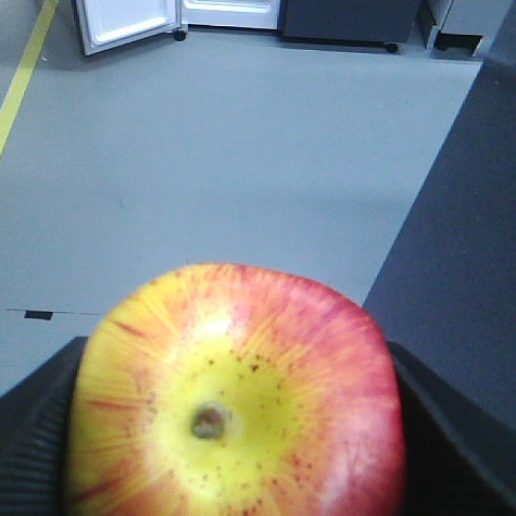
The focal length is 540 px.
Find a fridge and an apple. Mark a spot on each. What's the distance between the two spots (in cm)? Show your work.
Fridge: at (110, 24), depth ≈ 182.6 cm
Apple: at (235, 397), depth ≈ 9.6 cm
Gap in the image plane ≈ 88.8 cm
Depth gap = 182.6 − 9.6 = 173.0 cm
Total distance = √(gap in the image plane² + depth gap²) = √(88.8² + 173.0²) = 194.5 cm
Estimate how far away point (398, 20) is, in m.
1.982
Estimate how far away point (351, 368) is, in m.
0.098
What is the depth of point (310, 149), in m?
1.711
